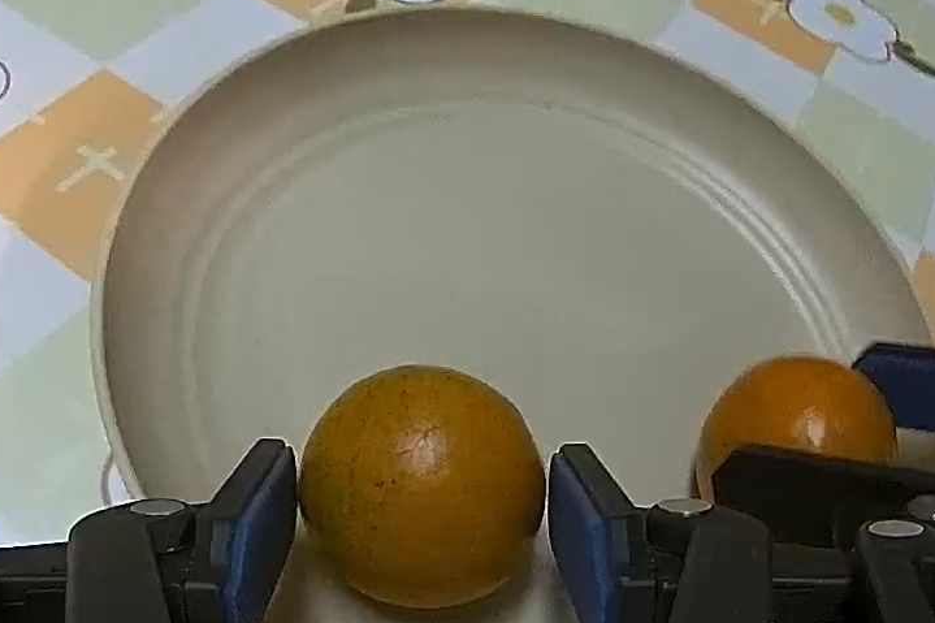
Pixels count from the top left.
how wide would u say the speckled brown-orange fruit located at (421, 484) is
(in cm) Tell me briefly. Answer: 3.8 cm or so.
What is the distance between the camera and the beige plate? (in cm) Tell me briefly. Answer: Roughly 25.0 cm from the viewpoint.
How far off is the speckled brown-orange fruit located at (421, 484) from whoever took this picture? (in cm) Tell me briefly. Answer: 14.5 cm, roughly.
